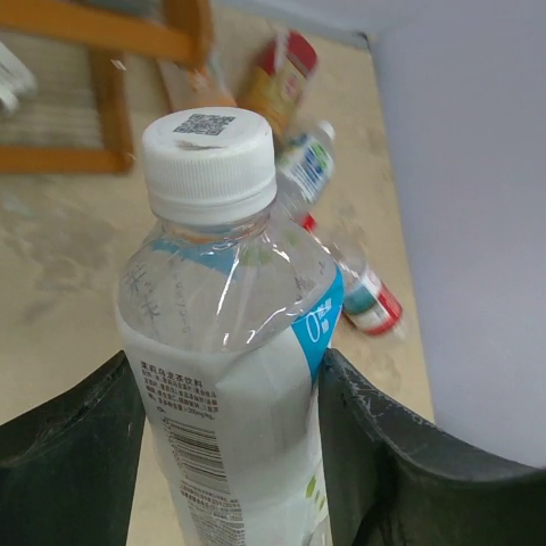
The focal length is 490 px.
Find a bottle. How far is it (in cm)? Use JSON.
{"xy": [229, 287], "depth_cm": 11.9}
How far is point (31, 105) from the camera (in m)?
0.419
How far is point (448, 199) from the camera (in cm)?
75.4
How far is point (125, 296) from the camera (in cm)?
12.5
